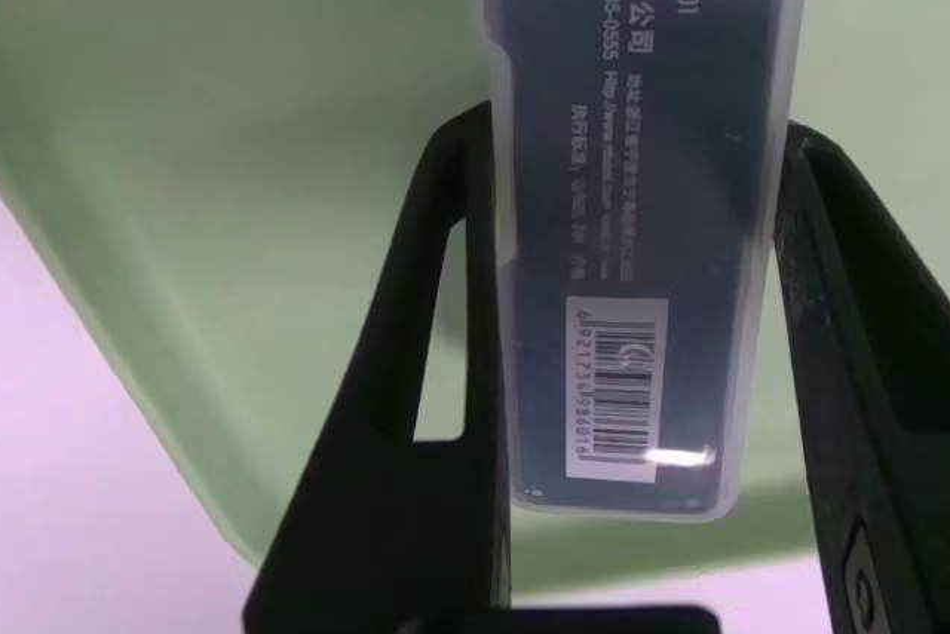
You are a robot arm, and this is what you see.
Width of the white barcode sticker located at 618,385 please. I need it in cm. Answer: The white barcode sticker located at 618,385 is approximately 1.5 centimetres in width.
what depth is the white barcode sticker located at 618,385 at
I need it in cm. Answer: The white barcode sticker located at 618,385 is at a depth of 15.6 centimetres.
